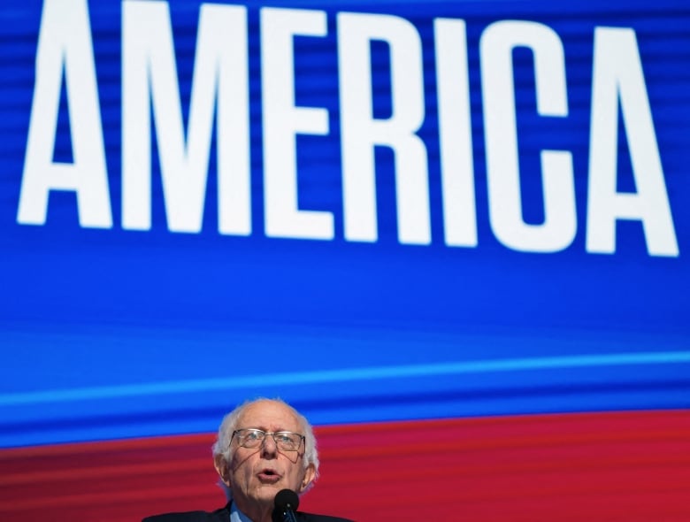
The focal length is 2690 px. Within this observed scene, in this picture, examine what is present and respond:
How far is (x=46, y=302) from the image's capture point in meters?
6.25

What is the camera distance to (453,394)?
20.9 ft

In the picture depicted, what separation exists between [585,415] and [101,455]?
117 cm

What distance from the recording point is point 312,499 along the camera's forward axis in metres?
6.30

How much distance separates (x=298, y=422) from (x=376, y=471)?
2.09 ft

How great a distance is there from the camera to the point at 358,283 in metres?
6.49

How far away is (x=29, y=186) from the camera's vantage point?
20.9ft

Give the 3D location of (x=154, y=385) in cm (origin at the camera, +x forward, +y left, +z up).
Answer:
(623, 44, -29)

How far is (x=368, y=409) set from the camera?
631cm

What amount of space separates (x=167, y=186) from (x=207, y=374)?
50 cm

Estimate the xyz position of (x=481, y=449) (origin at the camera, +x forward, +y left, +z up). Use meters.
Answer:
(6.34, -0.32, -0.44)

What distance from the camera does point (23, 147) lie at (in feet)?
21.1

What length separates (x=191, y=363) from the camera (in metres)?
6.27

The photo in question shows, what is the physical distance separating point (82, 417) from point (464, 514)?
0.92m

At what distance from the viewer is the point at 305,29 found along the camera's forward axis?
6.79 metres

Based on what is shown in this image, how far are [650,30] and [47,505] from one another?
214 cm

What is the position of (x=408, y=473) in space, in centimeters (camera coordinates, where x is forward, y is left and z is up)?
(629, -15, -50)

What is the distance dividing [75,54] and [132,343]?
781 mm
